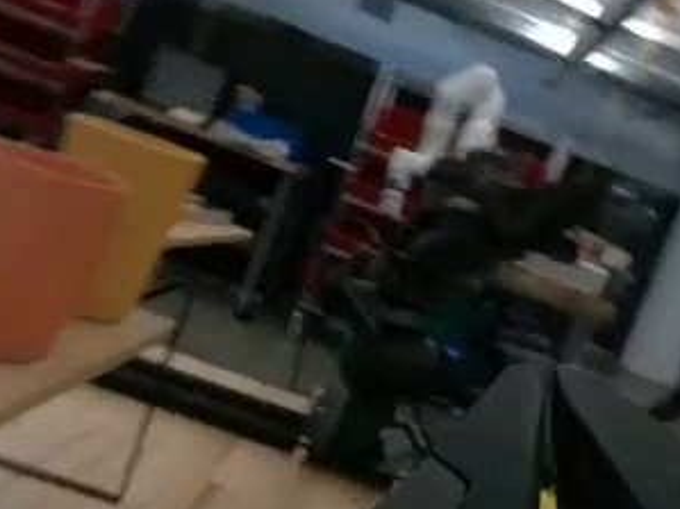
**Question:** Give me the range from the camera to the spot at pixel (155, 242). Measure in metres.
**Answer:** 0.528m.

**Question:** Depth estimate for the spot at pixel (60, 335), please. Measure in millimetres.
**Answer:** 472mm.

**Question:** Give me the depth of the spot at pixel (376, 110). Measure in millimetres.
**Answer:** 4657mm.

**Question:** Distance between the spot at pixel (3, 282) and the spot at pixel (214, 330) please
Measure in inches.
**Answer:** 139.6in.

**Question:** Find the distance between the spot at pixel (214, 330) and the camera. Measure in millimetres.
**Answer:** 3893mm.

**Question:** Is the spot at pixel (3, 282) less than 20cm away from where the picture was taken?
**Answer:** Nope.

